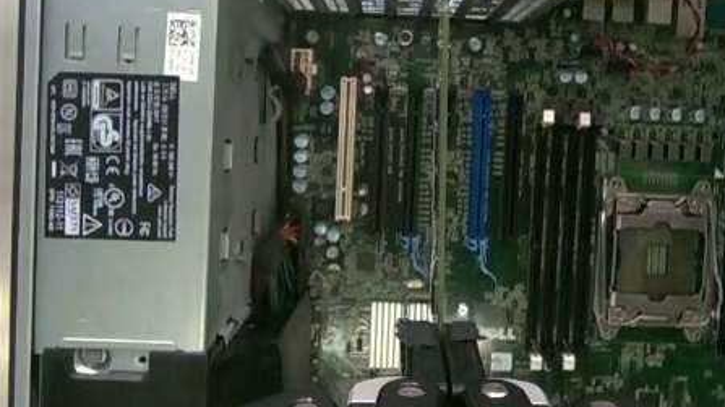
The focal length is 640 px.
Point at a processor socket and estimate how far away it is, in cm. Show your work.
Pixel: (657, 240)
Opposite edges: (655, 326), (657, 194)
Span in the image = sqrt((657 - 655)^2 + (326 - 194)^2) = 132 px
Physical span ≈ 8.3 cm
Distance = focal length * physical span / span in the image = 640 * 8.3 / 132 = 40.2 cm
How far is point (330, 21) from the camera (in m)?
0.391
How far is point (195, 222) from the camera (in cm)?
24.7
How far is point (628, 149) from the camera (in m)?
0.394
